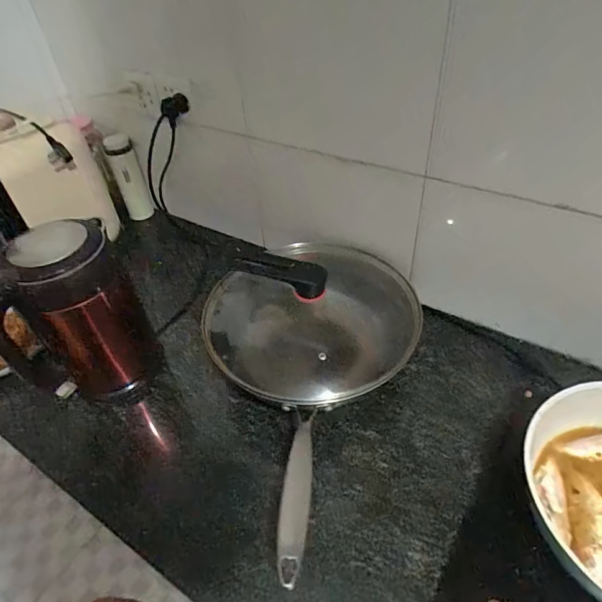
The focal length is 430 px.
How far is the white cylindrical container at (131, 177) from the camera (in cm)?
110.0
